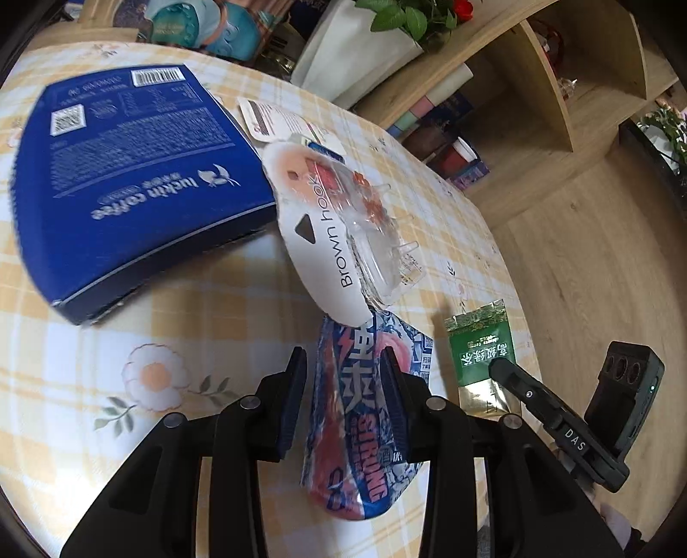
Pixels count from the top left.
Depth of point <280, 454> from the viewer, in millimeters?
about 62 mm

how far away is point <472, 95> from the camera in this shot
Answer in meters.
about 0.597 m

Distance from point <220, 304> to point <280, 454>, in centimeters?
about 8.4 cm

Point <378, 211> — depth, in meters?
about 0.207 m

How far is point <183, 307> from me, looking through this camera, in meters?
about 0.109 m

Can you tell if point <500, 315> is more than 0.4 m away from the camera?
no

